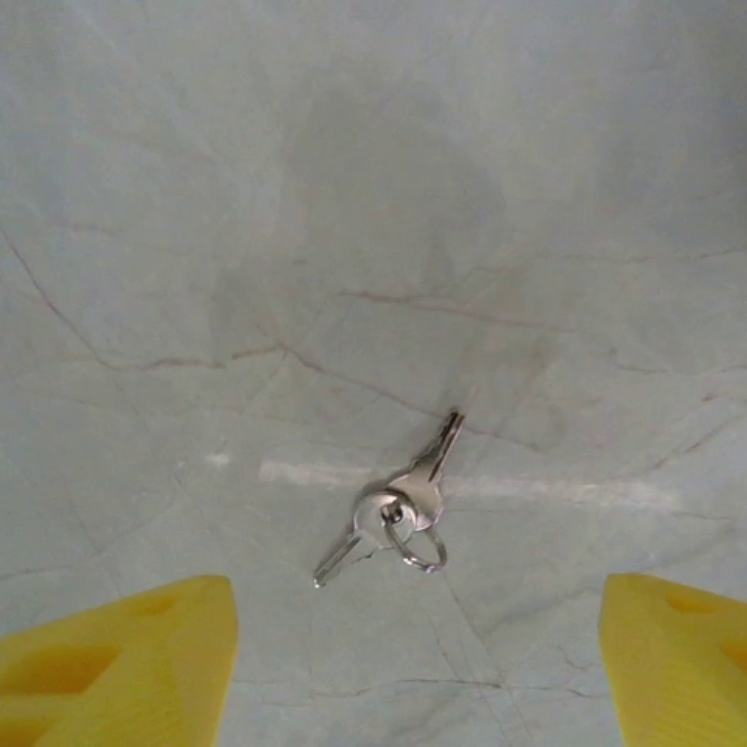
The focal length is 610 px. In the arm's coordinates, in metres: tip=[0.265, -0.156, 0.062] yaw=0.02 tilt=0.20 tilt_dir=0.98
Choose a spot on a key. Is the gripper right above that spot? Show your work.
Key: at (378, 506)
Spot straight below the gripper: (392, 480)
Gap right in the image ≈ -0.003 m
Gap up in the image ≈ -0.006 m
Image right, in the arm's axes = (cos(yaw), sin(yaw)) = (cos(0.02), sin(0.02)) = (1.000, 0.020)
Image up, in the arm's axes = (-sin(yaw), cos(yaw)) = (-0.020, 1.000)
Move = gap right · image right + gap up · image up = -0.003 · (1.000, 0.020) + (-0.006) · (-0.020, 1.000) = (-0.003, -0.006) m
Target = tip + move = (0.265, -0.156) + (-0.003, -0.006) = (0.262, -0.162) m
Length of the move = √((-0.003)² + (-0.006)²) = 0.007 m
Lined up (within 0.02 m)? 0.007 < 0.02, so yes
